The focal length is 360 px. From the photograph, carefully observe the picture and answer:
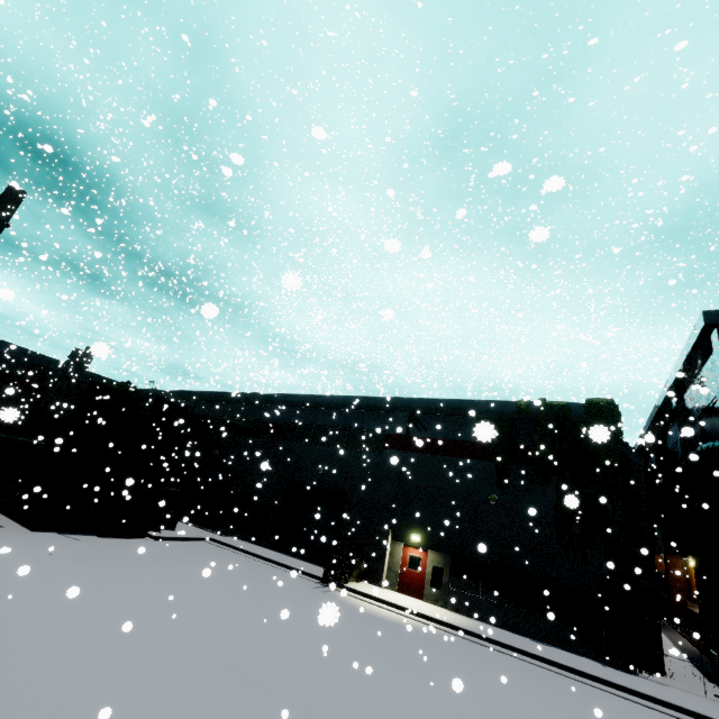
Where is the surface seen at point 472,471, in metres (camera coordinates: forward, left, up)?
(19.97, -6.27, -6.21)

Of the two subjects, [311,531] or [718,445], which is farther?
[311,531]

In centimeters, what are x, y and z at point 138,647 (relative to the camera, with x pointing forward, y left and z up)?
(887, 545, -711)

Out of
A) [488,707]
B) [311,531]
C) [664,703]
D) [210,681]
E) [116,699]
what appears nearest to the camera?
[116,699]

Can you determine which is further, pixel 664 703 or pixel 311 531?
pixel 311 531

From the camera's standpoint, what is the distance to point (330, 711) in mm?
7887

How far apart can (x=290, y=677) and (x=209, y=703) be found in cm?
231

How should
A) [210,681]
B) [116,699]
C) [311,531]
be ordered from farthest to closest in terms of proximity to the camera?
[311,531] → [210,681] → [116,699]

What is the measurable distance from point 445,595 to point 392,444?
8324mm

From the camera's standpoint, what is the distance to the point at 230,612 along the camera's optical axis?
40.5 ft

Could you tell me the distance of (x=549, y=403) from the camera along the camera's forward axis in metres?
19.2

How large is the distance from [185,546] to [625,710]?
2085cm

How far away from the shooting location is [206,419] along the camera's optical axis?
109ft

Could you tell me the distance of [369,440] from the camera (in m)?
24.0

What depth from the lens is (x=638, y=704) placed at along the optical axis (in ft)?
38.7

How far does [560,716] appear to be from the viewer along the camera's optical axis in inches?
389

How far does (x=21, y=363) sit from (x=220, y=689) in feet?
121

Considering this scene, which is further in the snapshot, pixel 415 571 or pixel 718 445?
pixel 415 571

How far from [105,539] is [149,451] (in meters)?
5.15

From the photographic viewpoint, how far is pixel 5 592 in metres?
10.3

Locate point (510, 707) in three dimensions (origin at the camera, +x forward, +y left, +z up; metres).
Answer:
(9.80, -4.12, -9.48)

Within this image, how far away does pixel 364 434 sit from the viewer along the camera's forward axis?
24.4 meters

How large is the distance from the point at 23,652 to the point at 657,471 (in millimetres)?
41018
